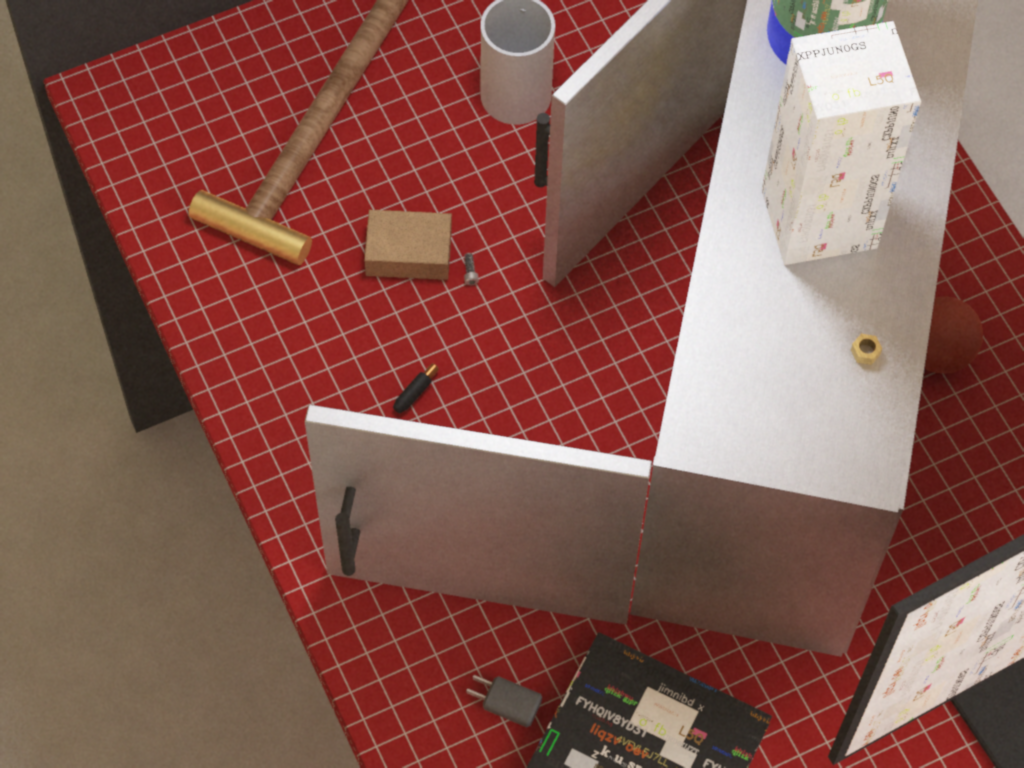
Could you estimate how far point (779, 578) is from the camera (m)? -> It's 1.84 m away.
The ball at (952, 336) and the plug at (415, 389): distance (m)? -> Roughly 0.46 m in a straight line.
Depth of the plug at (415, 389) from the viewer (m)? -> 2.05 m from the camera.
